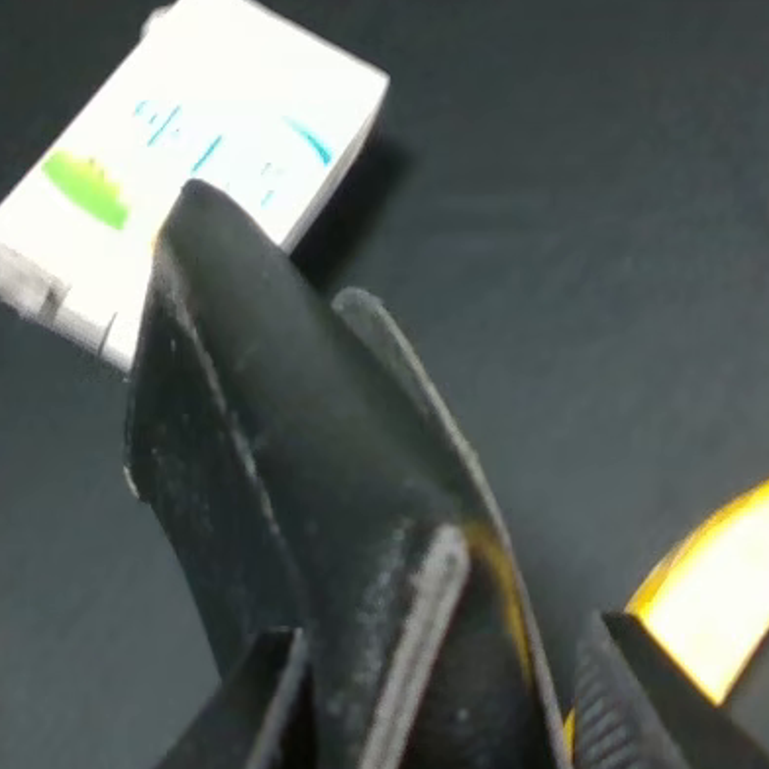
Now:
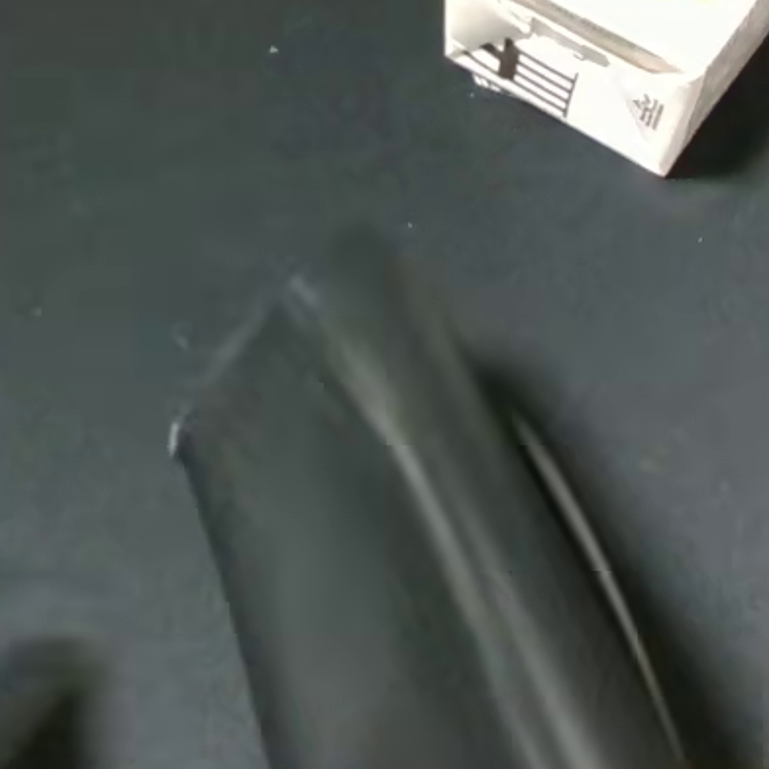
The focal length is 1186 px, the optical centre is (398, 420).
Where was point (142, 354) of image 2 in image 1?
out of view
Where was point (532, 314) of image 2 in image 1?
[73, 525]
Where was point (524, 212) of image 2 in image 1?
[68, 430]
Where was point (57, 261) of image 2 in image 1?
out of view
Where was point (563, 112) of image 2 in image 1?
[103, 343]
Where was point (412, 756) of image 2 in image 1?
out of view
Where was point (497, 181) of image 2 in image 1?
[43, 401]
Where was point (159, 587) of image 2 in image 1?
out of view
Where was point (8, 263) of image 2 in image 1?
out of view
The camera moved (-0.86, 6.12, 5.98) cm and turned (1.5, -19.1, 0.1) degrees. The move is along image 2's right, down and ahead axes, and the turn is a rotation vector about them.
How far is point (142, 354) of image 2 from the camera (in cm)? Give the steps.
Match in image 1: out of view, so can't triangulate
Depth by eye ≈ 27.5 cm
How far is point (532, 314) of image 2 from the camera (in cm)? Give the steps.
Match in image 1: (73, 525)
Lens distortion: small
Corrected for the turn = (73, 525) rotated by (-1.5, 19.1, -0.1) degrees = (476, 553)
Parallax in y = 553 - 314 = 239 px
Pixels from centre = 553 - 420 = 133 px
Depth = (focal length · move down - pixels from centre · move ahead) / parallax = (1186 · 6.12 - 133 · 5.98) / 239 = (7258.32 - 795.34) / 239 = 6462.98 / 239 = 27.0 cm
